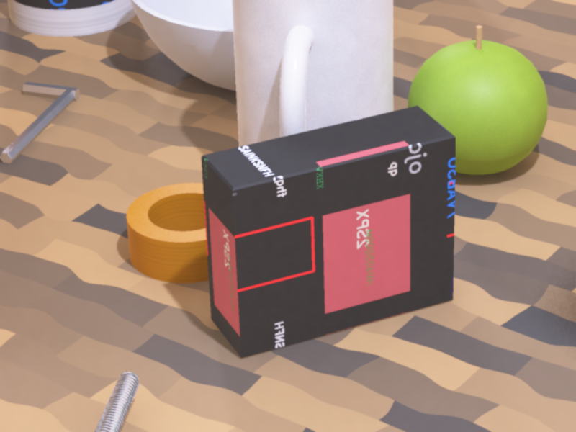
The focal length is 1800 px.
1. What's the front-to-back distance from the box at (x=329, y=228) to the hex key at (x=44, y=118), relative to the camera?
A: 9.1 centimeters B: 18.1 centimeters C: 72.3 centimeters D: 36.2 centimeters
B
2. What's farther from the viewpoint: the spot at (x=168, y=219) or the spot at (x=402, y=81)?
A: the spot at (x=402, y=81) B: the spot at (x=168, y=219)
A
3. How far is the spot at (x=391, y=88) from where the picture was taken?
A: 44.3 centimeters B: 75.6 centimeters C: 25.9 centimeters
B
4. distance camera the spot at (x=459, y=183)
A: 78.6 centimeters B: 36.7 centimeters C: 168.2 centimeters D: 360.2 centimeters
A
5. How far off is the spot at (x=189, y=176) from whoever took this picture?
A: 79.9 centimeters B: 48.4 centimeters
A
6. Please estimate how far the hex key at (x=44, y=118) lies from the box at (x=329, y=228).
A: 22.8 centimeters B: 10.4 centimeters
A
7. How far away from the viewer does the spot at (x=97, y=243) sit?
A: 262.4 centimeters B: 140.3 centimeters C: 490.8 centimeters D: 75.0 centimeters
D
